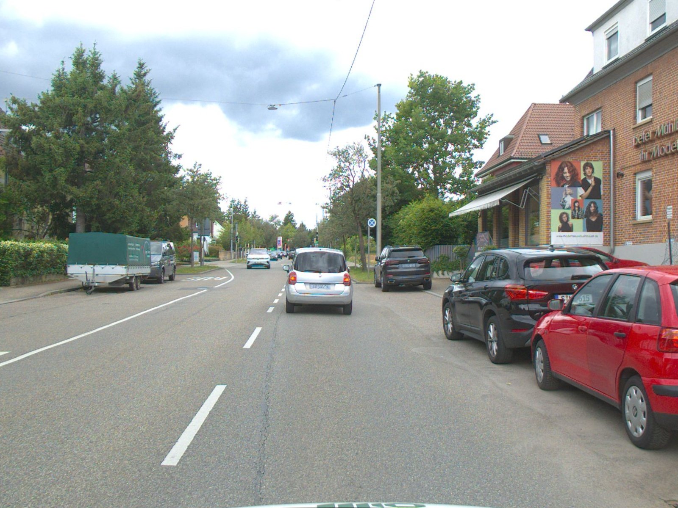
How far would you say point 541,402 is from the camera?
719 centimetres

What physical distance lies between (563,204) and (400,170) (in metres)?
19.9

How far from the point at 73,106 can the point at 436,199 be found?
23.4 meters

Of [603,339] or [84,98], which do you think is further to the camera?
[84,98]

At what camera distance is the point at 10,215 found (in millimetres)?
41078

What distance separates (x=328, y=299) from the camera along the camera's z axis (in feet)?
52.4

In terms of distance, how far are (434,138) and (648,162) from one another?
78.0 ft

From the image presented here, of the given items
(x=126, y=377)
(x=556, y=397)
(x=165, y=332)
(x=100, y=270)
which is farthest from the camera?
(x=100, y=270)

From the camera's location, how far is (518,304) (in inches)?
364

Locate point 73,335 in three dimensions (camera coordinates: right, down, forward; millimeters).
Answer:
(-4775, 1391, 12317)

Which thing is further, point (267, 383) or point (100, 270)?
point (100, 270)

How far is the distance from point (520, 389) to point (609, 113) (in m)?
21.5

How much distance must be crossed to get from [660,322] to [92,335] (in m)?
9.68

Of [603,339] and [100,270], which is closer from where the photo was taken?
[603,339]

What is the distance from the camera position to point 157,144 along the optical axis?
54.8m

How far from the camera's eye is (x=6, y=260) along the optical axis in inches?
979

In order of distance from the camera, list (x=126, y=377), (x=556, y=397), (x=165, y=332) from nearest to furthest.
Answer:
(x=556, y=397) < (x=126, y=377) < (x=165, y=332)

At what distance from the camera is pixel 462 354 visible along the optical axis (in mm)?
10404

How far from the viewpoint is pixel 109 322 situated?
47.2ft

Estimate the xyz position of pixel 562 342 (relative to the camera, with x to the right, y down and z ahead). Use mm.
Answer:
(2438, 924, 7494)

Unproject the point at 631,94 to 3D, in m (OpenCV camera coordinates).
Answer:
(10.52, -5.49, 24.63)

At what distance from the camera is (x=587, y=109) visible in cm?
2840

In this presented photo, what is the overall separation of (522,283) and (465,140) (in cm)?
3874
